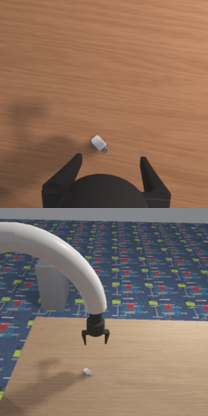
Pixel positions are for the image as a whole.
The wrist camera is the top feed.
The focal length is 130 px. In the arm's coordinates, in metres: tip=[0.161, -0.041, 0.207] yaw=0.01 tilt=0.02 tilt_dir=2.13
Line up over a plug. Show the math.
Plug: at (99, 144)
Where the gripper would land: (116, 126)
Error right in the image ≈ -0.030 m
Error up in the image ≈ -0.035 m
Image right, in the arm's axes = (cos(yaw), sin(yaw)) = (cos(0.01), sin(0.01)) = (1.000, 0.010)
Image up, in the arm's axes = (-sin(yaw), cos(yaw)) = (-0.010, 1.000)
Move = error right × image right + error up × image up = -0.030 × (1.000, 0.010) + (-0.035) × (-0.010, 1.000) = (-0.030, -0.035) m
Goal = tip + move = (0.161, -0.041) + (-0.030, -0.035) = (0.131, -0.076) m
Distance to move = √((-0.030)² + (-0.035)²) = 0.046 m
Lined up to begin with (within 0.02 m)? 0.046 ≥ 0.02, so no
